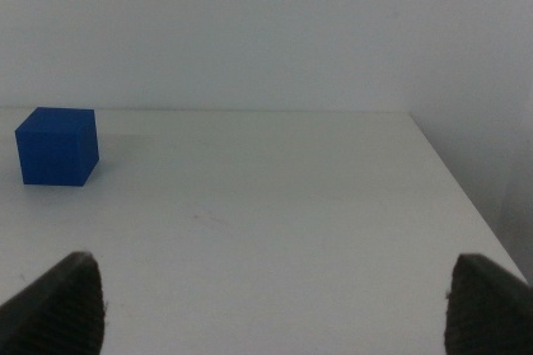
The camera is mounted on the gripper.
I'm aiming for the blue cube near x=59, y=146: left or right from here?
left
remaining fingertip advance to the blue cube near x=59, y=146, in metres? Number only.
0.347
